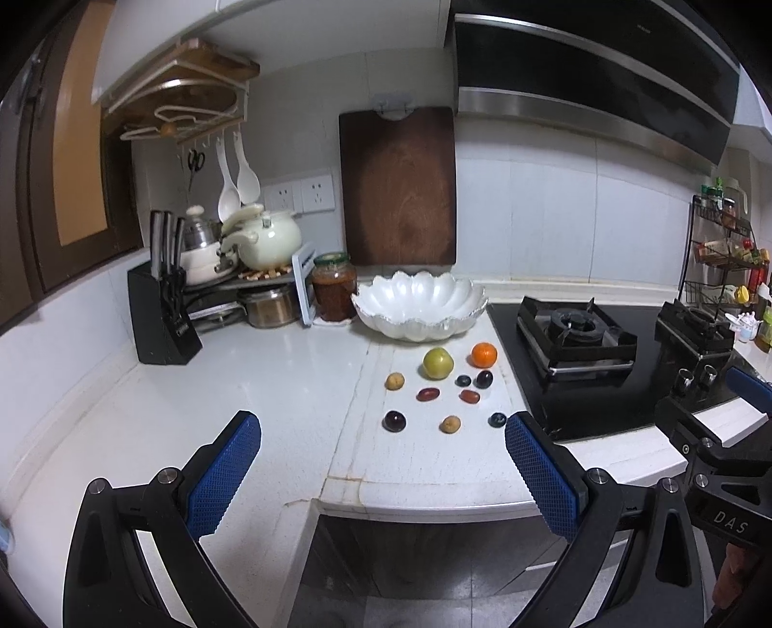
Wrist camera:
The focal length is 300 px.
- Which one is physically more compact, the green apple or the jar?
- The green apple
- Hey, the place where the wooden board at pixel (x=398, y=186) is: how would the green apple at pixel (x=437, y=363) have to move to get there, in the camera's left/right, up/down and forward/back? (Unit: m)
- Left by 0.045 m, up by 0.380 m, forward by 0.188 m
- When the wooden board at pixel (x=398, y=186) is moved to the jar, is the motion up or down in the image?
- Down
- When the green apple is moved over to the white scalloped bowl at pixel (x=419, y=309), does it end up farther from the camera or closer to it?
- Farther
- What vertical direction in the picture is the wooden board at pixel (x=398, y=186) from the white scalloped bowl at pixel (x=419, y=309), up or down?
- Up
